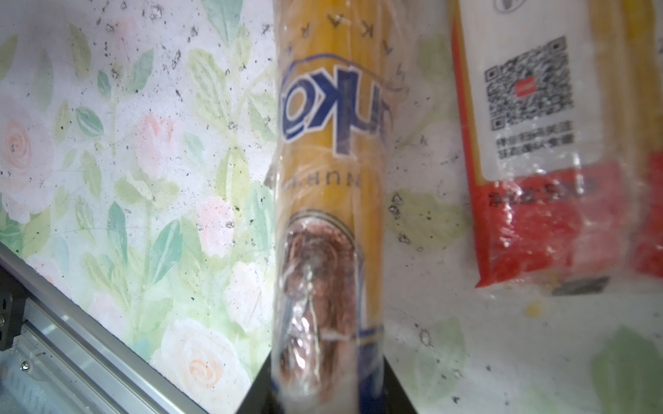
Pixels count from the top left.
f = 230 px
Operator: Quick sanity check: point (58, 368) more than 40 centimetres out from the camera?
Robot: No.
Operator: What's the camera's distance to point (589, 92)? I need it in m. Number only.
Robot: 0.076
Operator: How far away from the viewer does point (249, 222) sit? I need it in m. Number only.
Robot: 0.153
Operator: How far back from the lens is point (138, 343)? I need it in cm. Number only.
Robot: 19.3
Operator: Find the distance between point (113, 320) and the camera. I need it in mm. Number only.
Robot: 200
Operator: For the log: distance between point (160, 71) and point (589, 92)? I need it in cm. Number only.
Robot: 23.2
